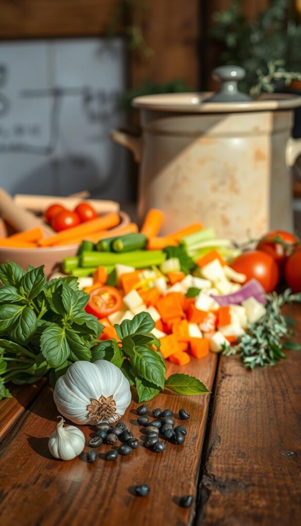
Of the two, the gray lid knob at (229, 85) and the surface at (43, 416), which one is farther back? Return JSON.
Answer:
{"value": "gray lid knob at (229, 85)"}
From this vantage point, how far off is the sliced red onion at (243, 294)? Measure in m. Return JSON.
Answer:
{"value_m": 1.066}
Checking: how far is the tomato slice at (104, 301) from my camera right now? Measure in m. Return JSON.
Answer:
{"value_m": 1.021}
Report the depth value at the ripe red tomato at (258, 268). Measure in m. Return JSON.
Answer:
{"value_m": 1.118}
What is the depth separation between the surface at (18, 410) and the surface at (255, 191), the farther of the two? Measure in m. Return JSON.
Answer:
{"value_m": 0.311}
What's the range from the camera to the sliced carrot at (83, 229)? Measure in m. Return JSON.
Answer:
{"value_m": 1.171}
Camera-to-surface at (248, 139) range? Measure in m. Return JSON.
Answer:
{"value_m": 1.169}
